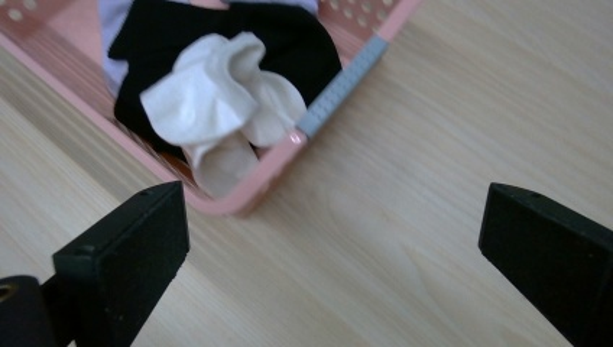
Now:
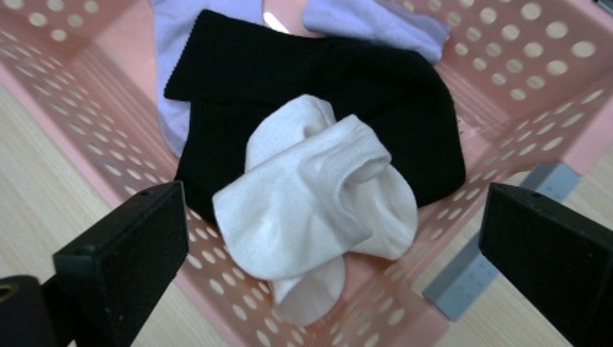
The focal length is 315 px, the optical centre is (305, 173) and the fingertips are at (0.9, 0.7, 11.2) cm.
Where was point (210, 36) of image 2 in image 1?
[144, 12]
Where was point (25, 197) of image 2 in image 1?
out of view
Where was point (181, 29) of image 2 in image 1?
[121, 9]
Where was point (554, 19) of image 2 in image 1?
out of view
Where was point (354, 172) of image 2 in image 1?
[237, 55]
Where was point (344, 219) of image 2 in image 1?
[236, 91]
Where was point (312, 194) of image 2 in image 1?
[216, 85]
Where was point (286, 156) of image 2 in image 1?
[197, 64]
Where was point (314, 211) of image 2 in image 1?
[217, 96]
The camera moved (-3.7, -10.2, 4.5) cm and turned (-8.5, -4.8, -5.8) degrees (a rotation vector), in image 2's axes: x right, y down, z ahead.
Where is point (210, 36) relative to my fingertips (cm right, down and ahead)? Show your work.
Match in image 1: (144, 12)
Lens distortion: small
Without the rotation = (144, 12) rotated by (8.5, 4.8, 5.8) degrees = (183, -60)
Disparity in y = -60 - 36 = -96 px
Pixels from centre = -60 - 173 = -233 px
Depth = (focal length * move down - pixels from centre * move ahead) / disparity = (315 * (-10.2) - (-233) * 4.5) / (-96) = (-3213 - (-1048.5)) / (-96) = -2164.5 / (-96) = 22.5 cm
Right of the camera = (x - centre x) * depth / focal length = (210 - 305) * 22.5 / 315 = -6.8 cm
Down from the camera = (y - centre y) * depth / focal length = (36 - 173) * 22.5 / 315 = -9.8 cm
Offset = (right, down, depth) - fingertips = (-6.8, -9.8, 22.5) - (0.9, 0.7, 11.2) = (-7.7, -10.5, 11.3) cm
Between the fingers? no
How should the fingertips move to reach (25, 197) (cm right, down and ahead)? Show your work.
Match in image 1: out of view, so can't triangulate
Estimated depth ≈ 22.3 cm
Right of the camera ≈ -20.1 cm
Down from the camera ≈ 1.7 cm
Offset = (right, down, depth) - fingertips = (-20.1, 1.7, 22.3) - (0.9, 0.7, 11.2) = (-21.0, 1.0, 11.1) cm
Between the fingers? no
